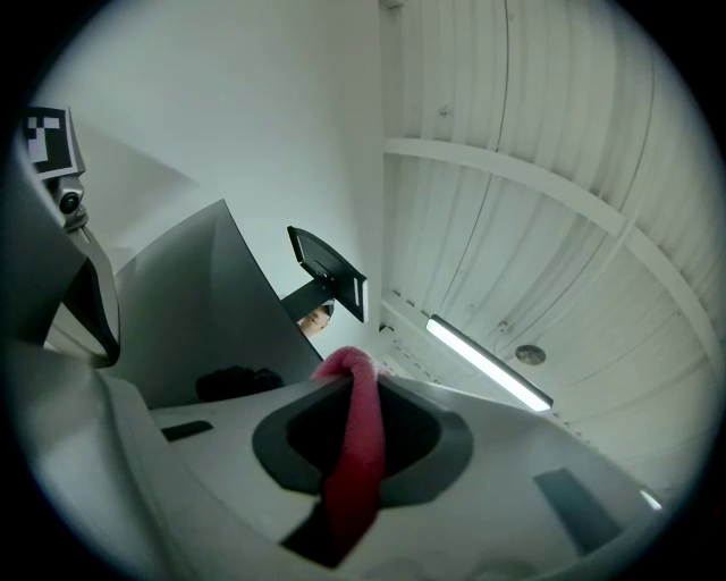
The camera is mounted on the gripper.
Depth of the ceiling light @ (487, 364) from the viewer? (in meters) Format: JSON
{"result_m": 0.994}
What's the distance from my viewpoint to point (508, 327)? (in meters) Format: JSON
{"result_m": 1.132}
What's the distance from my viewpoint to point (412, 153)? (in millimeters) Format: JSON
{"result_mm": 905}
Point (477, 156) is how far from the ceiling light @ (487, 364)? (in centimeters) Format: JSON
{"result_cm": 130.1}
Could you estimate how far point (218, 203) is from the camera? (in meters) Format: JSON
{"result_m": 0.460}
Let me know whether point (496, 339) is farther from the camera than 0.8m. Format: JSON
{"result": true}
